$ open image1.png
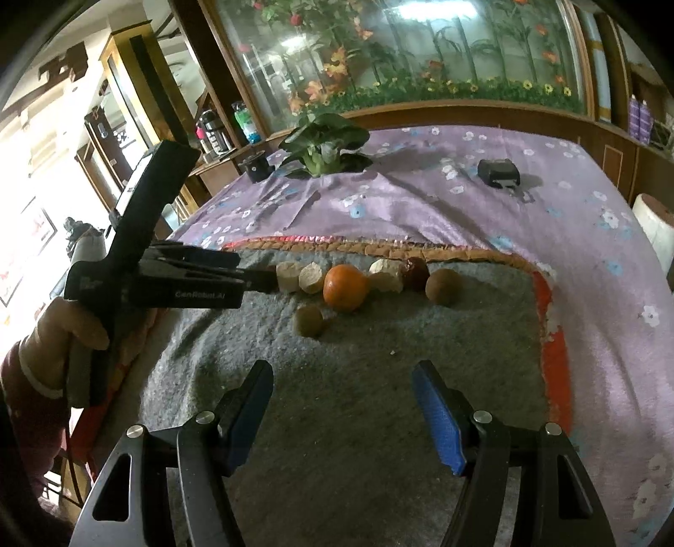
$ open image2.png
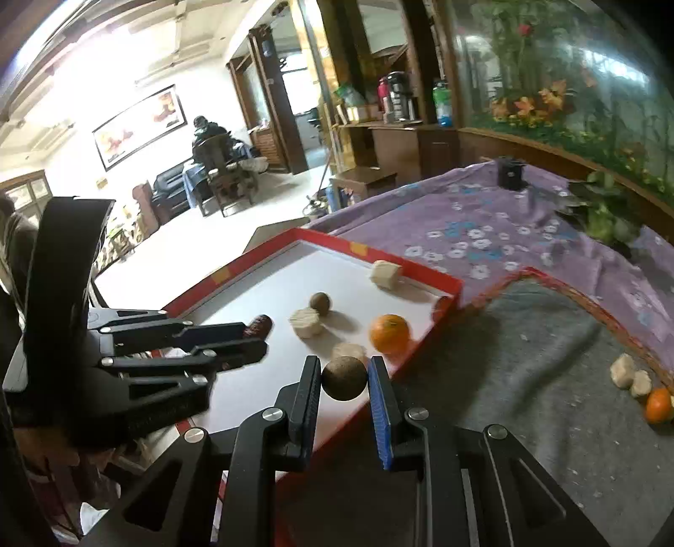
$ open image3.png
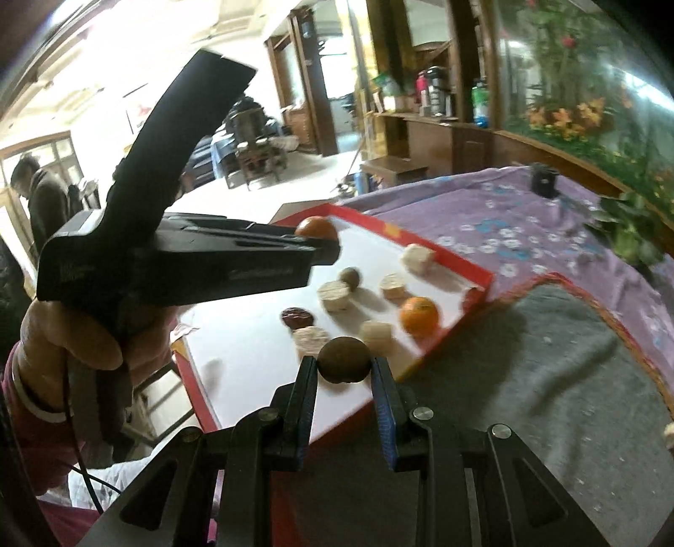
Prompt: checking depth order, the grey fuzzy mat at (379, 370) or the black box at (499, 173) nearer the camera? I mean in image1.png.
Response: grey fuzzy mat

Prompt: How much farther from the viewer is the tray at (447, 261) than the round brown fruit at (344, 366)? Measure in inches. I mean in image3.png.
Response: 5.3

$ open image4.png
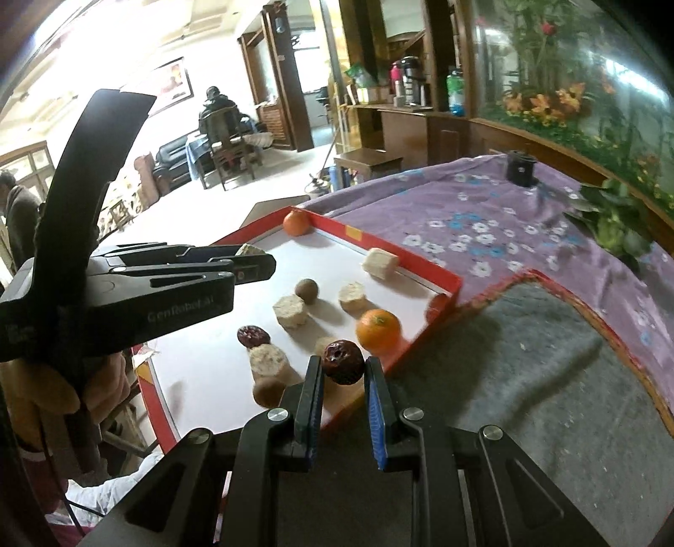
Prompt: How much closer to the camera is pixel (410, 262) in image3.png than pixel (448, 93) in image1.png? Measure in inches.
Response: 22.2

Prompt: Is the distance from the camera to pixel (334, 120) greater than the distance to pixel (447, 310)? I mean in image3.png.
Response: Yes

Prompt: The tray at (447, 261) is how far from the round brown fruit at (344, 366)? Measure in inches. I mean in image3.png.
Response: 7.3

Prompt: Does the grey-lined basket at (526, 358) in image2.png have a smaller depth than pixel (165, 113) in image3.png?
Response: No

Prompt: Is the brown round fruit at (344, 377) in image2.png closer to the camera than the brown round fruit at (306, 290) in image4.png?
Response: Yes

